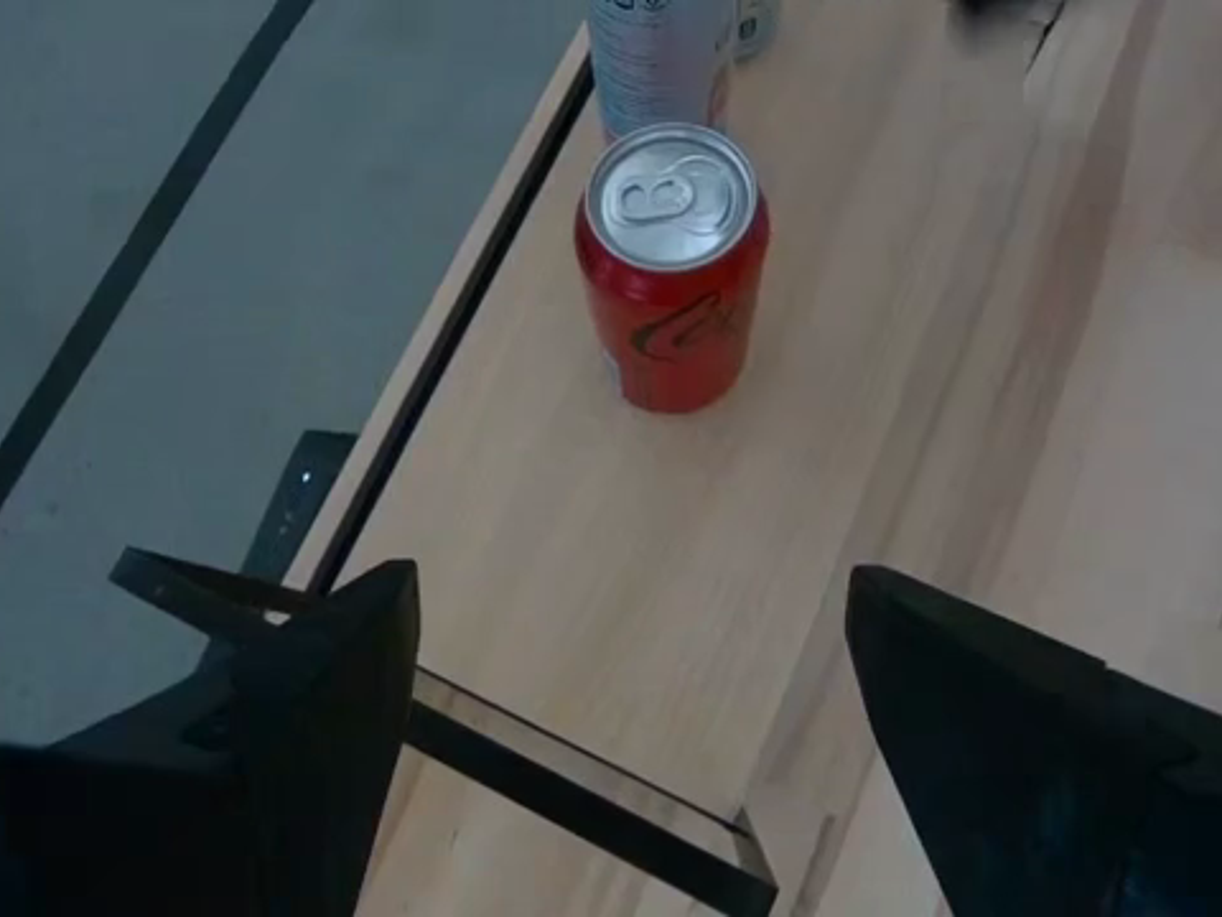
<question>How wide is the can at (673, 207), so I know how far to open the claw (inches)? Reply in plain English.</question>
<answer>Width-wise, the can at (673, 207) comes in at 2.3in.</answer>
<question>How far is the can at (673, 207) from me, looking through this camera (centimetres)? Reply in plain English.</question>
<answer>The z-distance from the camera to the can at (673, 207) is 25.8cm.</answer>
